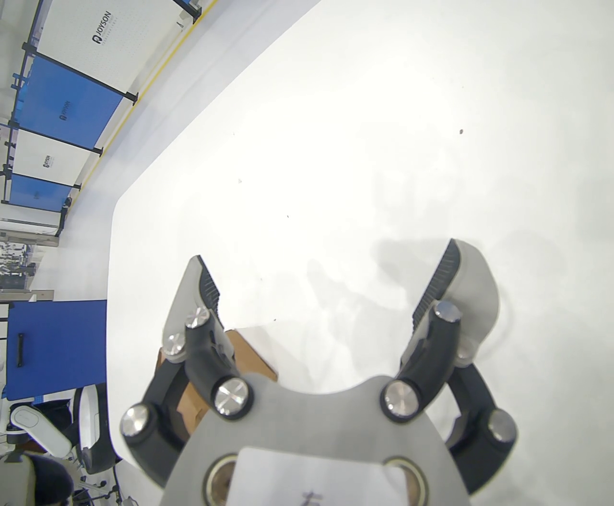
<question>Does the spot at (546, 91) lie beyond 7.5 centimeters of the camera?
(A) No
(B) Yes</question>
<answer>B</answer>
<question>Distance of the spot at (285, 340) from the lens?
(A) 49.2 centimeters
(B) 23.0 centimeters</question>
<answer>B</answer>
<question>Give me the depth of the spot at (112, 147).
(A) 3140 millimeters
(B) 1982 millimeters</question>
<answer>A</answer>
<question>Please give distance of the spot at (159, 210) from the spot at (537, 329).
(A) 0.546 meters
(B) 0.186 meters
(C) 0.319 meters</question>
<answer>A</answer>
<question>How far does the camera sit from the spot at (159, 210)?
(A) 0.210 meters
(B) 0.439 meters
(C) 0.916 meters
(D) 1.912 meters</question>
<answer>B</answer>
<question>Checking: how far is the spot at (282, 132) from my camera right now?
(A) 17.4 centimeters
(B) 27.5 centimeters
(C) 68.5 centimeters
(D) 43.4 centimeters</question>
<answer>B</answer>
